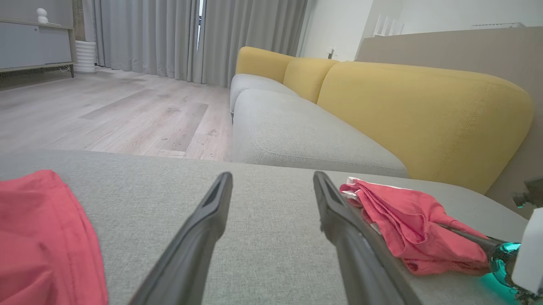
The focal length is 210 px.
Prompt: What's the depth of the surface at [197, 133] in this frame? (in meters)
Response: About 1.433 meters

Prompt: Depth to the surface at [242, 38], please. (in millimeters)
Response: About 3103 millimeters

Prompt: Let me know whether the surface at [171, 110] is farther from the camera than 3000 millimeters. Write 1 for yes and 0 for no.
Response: 0

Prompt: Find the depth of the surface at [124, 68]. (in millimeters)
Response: About 2964 millimeters

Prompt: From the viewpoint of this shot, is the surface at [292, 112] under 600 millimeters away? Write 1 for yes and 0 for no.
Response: 0

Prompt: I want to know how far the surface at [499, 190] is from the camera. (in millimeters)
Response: About 714 millimeters

